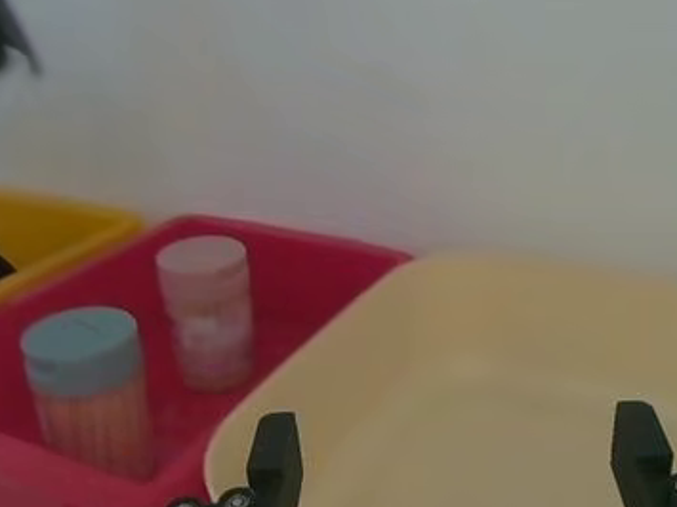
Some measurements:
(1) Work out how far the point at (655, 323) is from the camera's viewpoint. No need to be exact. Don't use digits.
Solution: Four hundred two millimetres.
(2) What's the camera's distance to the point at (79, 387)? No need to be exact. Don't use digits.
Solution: Three hundred forty-two millimetres.
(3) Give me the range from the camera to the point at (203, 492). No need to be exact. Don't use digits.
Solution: Two hundred eighty-seven millimetres.
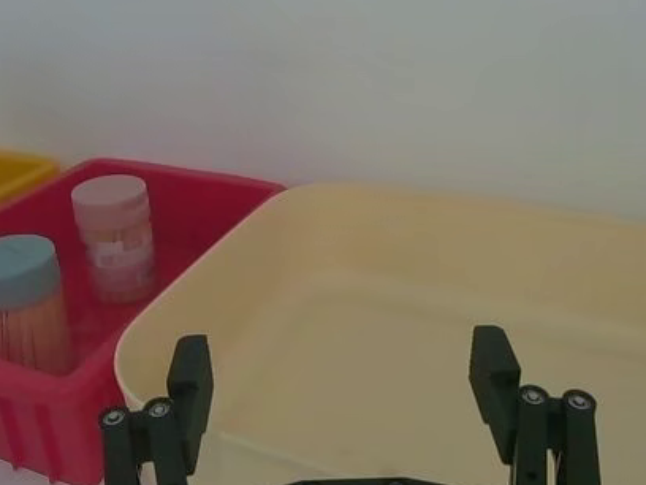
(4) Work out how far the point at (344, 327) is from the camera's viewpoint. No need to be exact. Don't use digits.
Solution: Four hundred nineteen millimetres.
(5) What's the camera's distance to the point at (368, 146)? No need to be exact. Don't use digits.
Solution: Four hundred fifty millimetres.
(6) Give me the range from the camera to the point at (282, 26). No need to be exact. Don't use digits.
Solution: Four hundred twenty-seven millimetres.
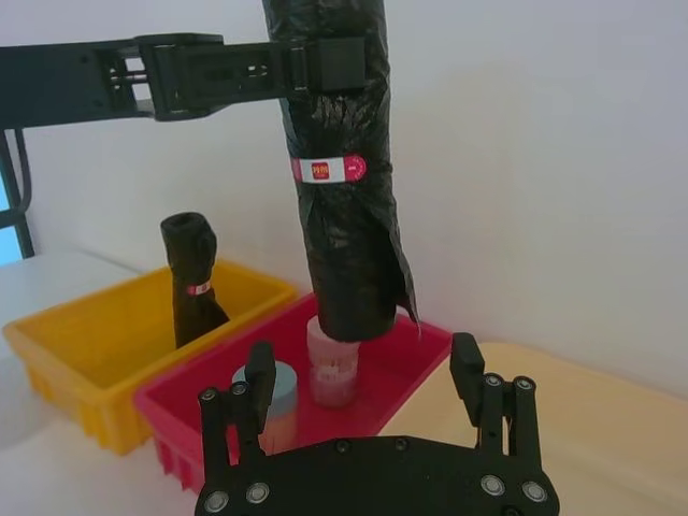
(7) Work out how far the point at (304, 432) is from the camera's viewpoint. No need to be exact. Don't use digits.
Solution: Three hundred eighty-one millimetres.
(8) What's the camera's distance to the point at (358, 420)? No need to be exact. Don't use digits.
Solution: Three hundred ninety-five millimetres.
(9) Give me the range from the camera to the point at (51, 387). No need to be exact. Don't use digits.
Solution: Three hundred eighty-eight millimetres.
